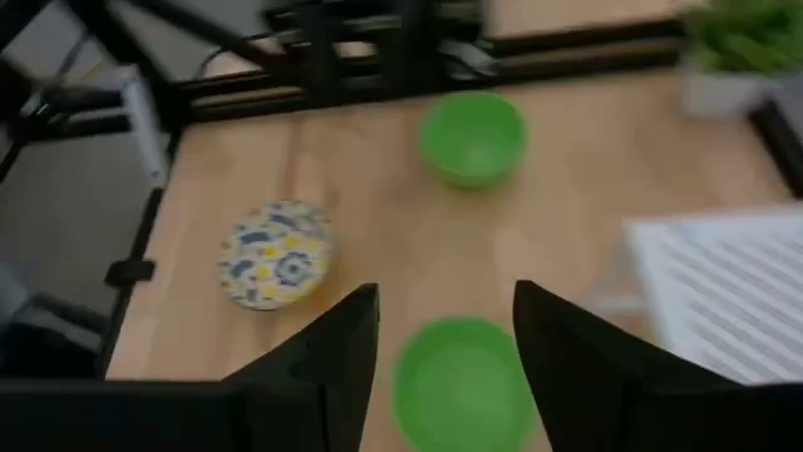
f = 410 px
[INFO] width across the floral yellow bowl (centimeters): 11.3
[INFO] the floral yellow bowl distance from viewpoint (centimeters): 45.2
